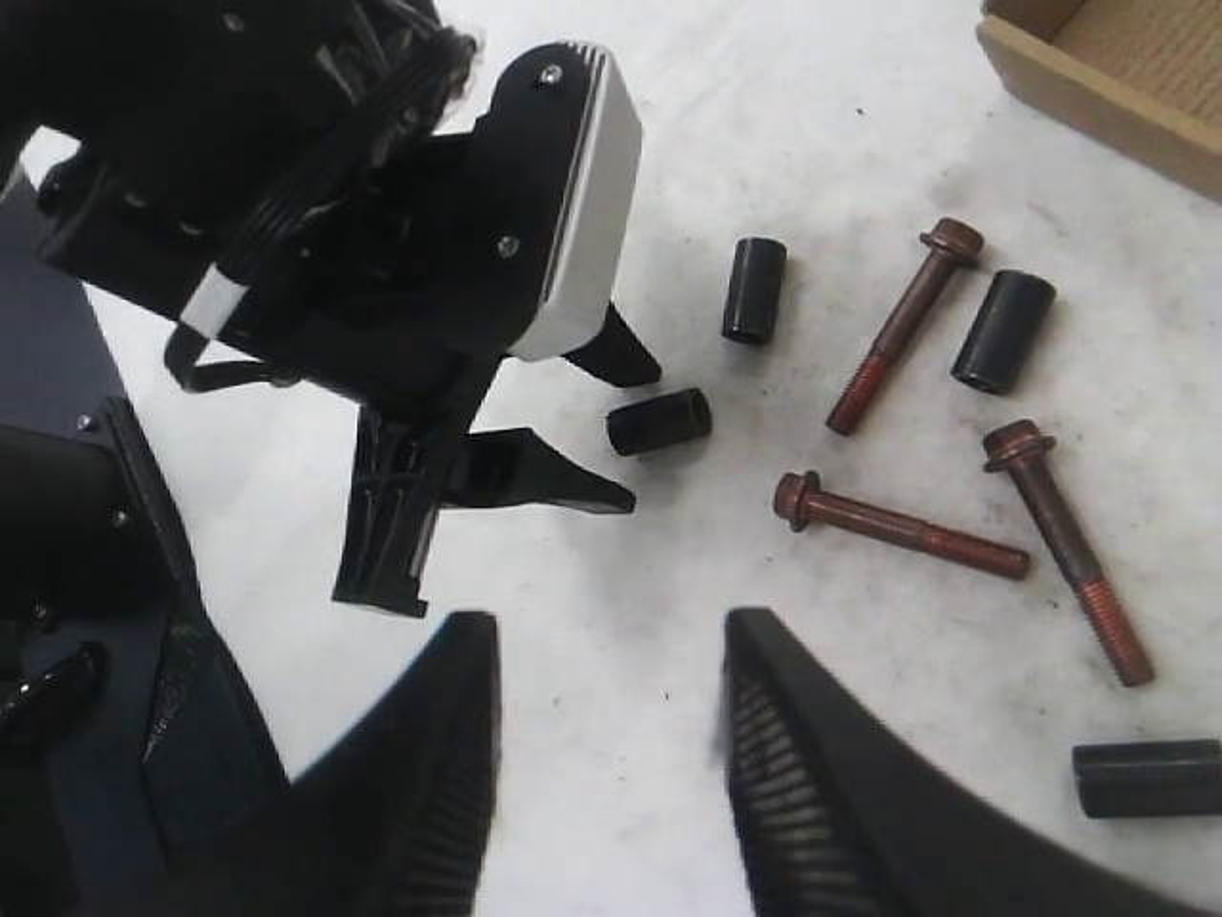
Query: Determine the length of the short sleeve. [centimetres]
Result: About 3.7 cm.
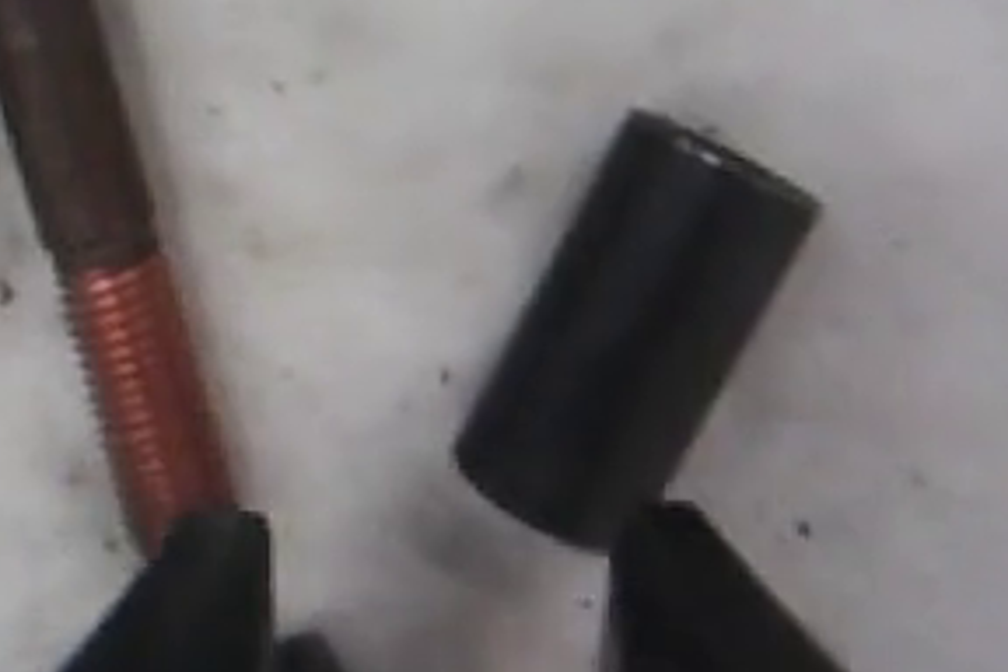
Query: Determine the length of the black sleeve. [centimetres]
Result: About 3.4 cm.
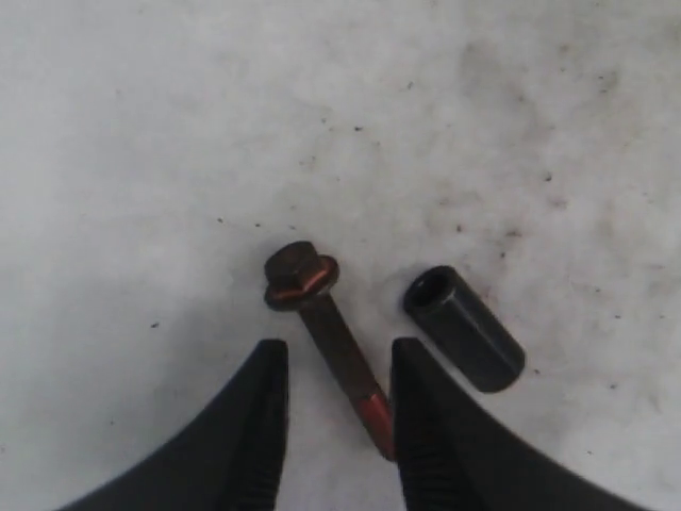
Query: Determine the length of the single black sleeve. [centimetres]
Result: About 3.8 cm.
